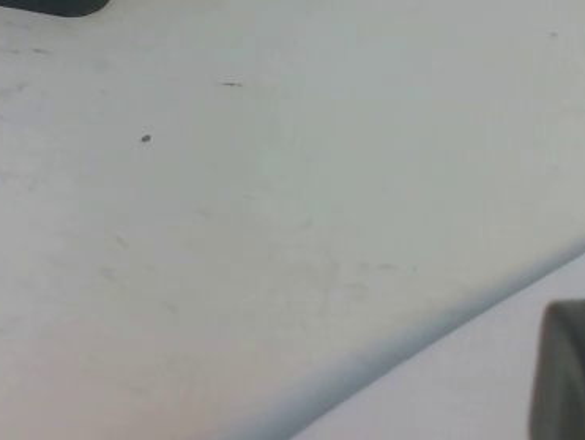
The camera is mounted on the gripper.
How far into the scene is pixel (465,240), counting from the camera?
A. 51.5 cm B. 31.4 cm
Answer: B.
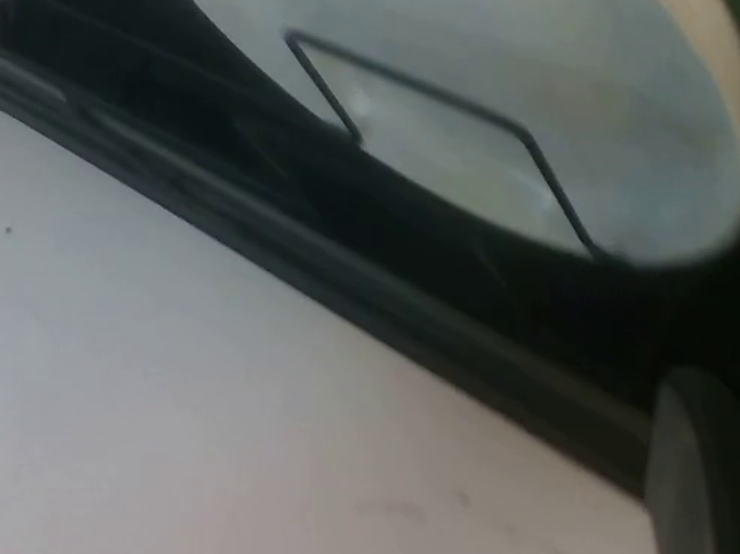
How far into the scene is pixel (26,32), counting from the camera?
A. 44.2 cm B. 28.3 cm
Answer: A.
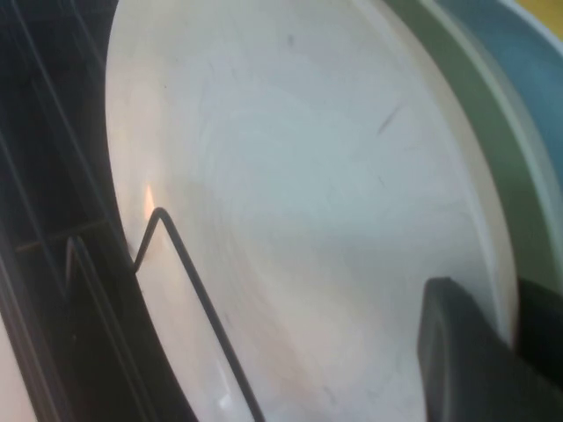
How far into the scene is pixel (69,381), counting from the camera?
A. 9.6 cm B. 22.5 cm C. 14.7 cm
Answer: B.
